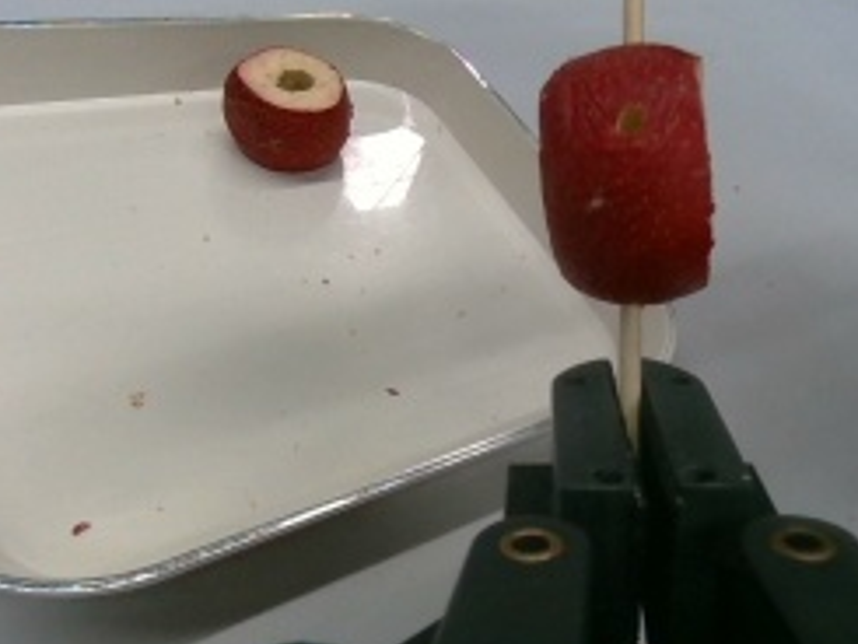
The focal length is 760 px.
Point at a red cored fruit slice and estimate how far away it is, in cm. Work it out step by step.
Pixel: (288, 103)
Endpoints: (225, 108), (351, 108)
Size in the image = 351 - 225 = 126 px
True size ≈ 3.0 cm
Distance from the camera = focal length · true size / size in the image = 760 · 3.0 / 126 = 18.1 cm
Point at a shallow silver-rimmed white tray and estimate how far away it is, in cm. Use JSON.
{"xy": [190, 344], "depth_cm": 15.7}
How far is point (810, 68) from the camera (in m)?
0.343
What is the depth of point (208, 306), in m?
0.163
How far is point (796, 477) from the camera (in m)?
0.184
